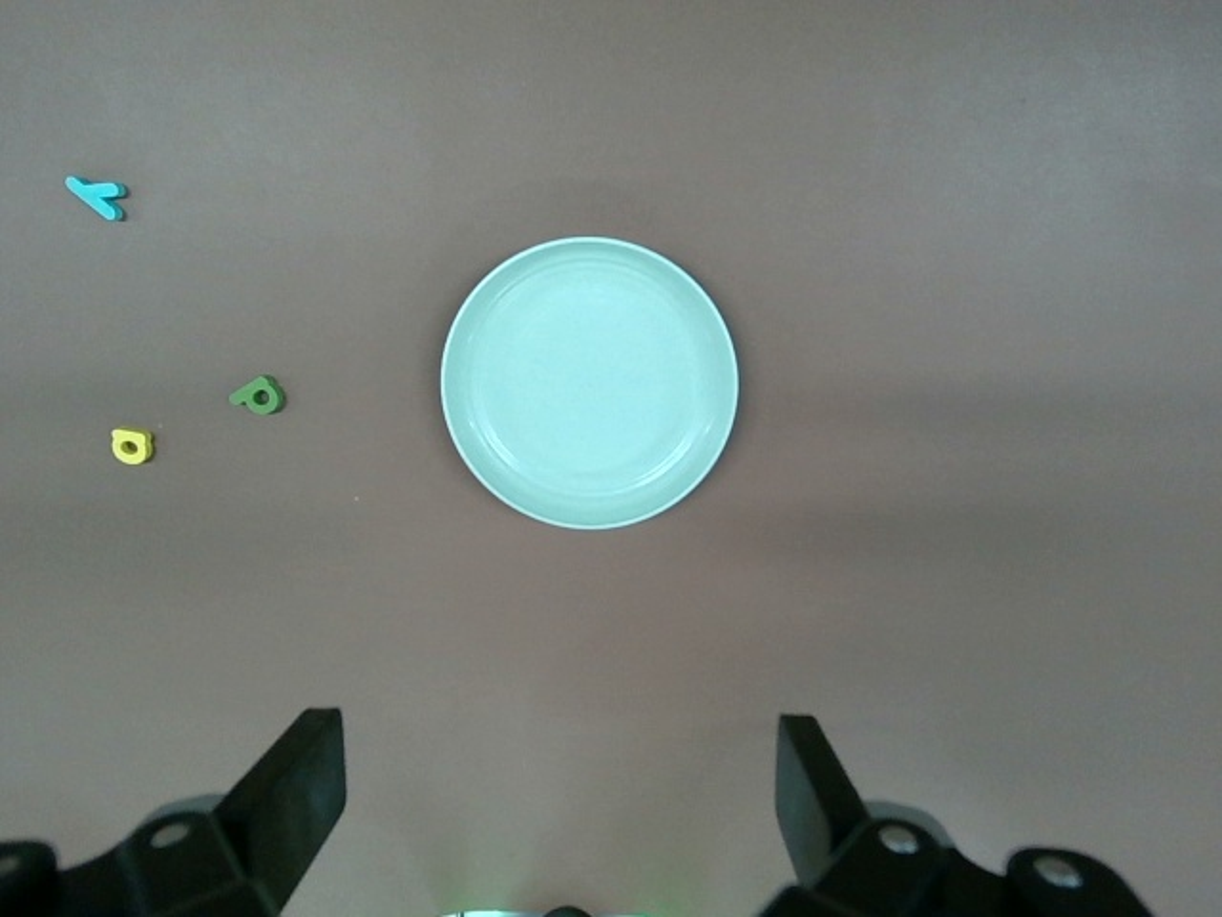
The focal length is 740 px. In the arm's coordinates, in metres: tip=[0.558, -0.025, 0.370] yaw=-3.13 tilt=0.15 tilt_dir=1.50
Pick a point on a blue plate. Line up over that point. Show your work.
Blue plate: pixel (592, 371)
Where the gripper would land: (601, 408)
Error right in the picture ≈ -0.005 m
Error up in the picture ≈ 0.025 m
Picture right, in the arm's axes = (cos(yaw), sin(yaw)) = (cos(-3.13), sin(-3.13)) = (-1.000, -0.012)
Picture up, in the arm's axes = (-sin(yaw), cos(yaw)) = (0.012, -1.000)
Move = error right × picture right + error up × picture up = -0.005 × (-1.000, -0.012) + 0.025 × (0.012, -1.000) = (0.005, -0.025) m
Goal = tip + move = (0.558, -0.025) + (0.005, -0.025) = (0.563, -0.050) m
Distance to move = √(0.005² + (-0.025)²) = 0.025 m
Lined up to begin with (within 0.02 m)? 0.025 ≥ 0.02, so no
